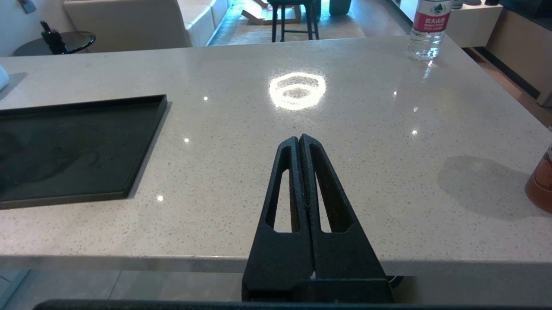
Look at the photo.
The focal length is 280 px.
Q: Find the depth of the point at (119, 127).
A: 48.6cm
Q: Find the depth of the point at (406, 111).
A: 46.3cm
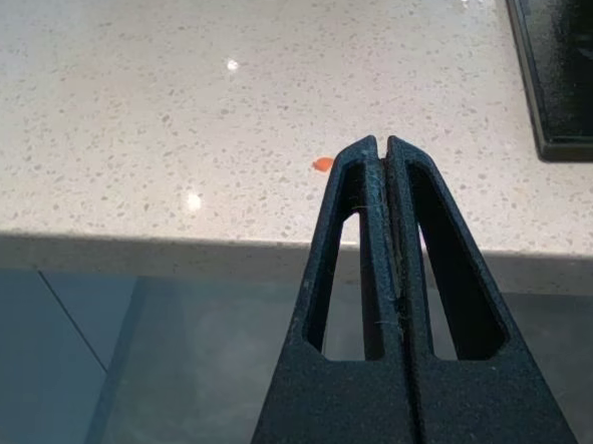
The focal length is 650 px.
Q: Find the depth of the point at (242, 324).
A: 123.0cm
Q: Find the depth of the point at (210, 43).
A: 44.6cm
